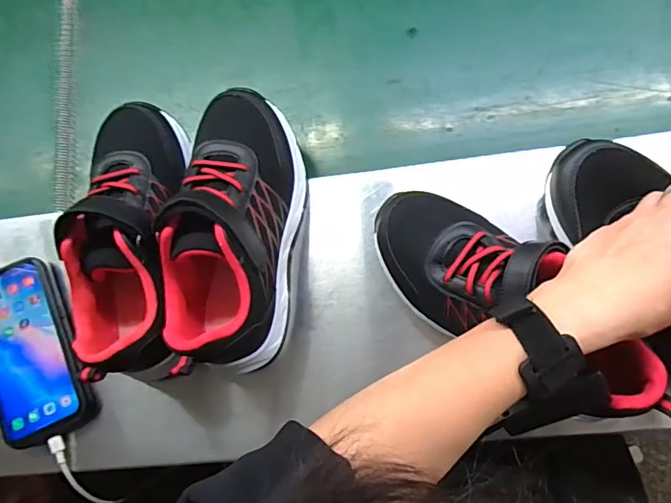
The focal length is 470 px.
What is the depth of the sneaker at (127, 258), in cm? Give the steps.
Edges: (134, 101), (134, 378)
Actual size across the line of sight ≈ 23.5 cm
Size in the image = 378 - 101 = 277 px
Depth = focal length × actual size / size in the image = 470 × 23.5 / 277 = 39.9 cm
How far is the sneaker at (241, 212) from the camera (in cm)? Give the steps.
Edges: (251, 89), (209, 364)
Actual size across the line of sight ≈ 22.6 cm
Size in the image = √((251 - 209)² + (364 - 89)²) = 278 px
Depth = focal length × actual size / size in the image = 470 × 22.6 / 278 = 38.2 cm
